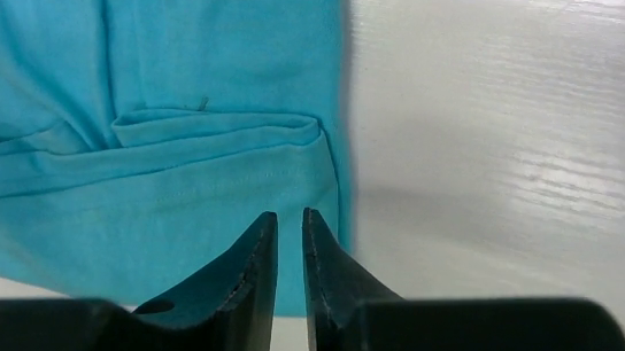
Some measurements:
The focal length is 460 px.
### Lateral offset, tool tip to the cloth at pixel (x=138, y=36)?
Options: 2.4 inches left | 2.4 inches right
2.4 inches left

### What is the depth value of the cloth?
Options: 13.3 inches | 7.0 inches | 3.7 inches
7.0 inches

